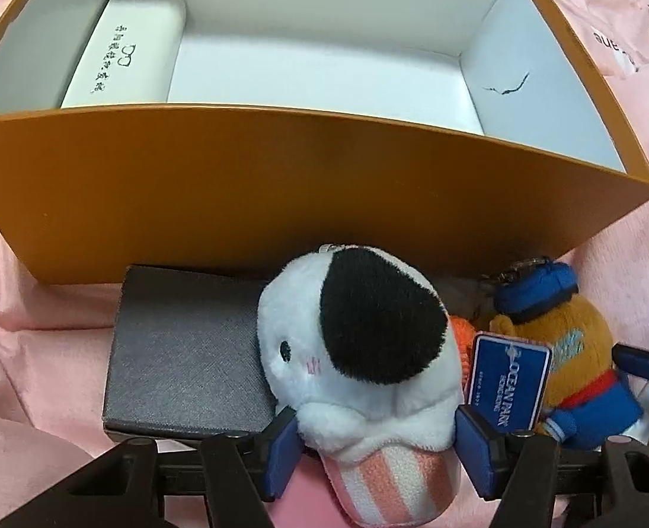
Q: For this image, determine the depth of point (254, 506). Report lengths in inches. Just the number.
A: 2.7
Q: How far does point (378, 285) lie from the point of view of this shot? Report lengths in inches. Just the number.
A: 4.8
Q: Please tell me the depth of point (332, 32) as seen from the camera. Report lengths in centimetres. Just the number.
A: 32.2
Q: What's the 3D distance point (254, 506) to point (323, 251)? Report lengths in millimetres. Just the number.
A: 109
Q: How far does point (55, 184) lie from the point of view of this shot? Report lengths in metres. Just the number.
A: 0.128
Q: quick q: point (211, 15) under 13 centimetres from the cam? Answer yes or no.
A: no
